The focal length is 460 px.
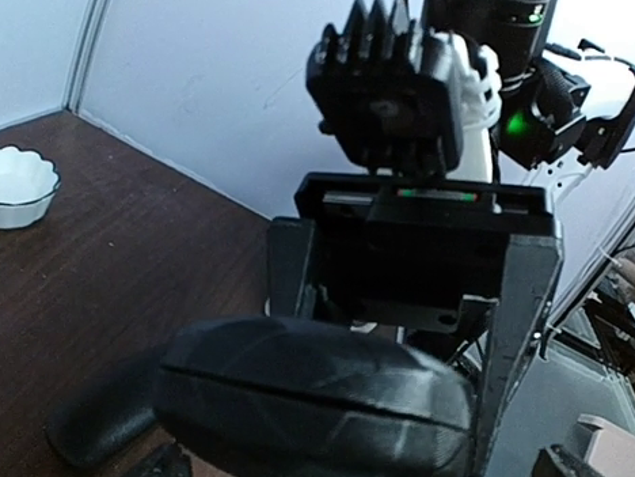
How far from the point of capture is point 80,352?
390 millimetres

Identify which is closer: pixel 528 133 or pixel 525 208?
pixel 525 208

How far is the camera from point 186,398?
0.065 metres

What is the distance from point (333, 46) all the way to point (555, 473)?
0.102 metres

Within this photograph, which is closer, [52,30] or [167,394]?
[167,394]

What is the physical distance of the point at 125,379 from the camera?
0.354 metres

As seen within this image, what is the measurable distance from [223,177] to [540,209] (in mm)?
705

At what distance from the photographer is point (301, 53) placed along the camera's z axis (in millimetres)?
692

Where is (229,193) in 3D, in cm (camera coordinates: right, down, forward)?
(-15.8, -8.0, 81.0)

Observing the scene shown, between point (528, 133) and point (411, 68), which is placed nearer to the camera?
point (411, 68)

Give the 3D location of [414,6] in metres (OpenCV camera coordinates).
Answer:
(0.143, -0.357, 0.629)

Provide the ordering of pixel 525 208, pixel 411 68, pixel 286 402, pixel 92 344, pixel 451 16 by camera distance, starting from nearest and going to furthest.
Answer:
pixel 286 402 < pixel 411 68 < pixel 525 208 < pixel 451 16 < pixel 92 344

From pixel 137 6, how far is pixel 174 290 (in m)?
0.542

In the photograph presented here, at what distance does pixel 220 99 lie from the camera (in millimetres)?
752

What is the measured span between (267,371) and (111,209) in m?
0.598

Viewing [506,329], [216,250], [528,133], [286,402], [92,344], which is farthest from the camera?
[216,250]

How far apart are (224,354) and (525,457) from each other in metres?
0.587

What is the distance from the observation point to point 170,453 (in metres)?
0.089

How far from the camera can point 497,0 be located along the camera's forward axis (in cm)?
15.8

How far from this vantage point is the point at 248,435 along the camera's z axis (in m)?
0.059

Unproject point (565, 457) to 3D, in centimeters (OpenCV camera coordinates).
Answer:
(5.1, 4.6, 7.8)

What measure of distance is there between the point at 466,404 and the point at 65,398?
0.388 meters

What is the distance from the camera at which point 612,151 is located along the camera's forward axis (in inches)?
16.16
